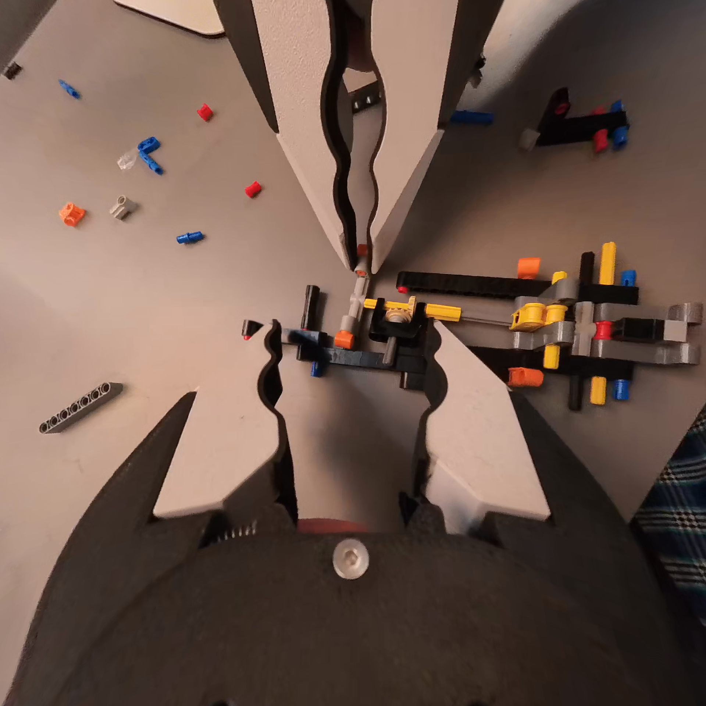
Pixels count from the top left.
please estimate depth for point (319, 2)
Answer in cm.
8.9
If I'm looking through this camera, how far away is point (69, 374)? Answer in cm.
19.6
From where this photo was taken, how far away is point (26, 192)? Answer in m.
0.239
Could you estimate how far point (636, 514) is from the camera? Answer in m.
0.139
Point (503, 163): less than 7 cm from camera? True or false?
False.
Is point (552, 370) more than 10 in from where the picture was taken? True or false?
False.
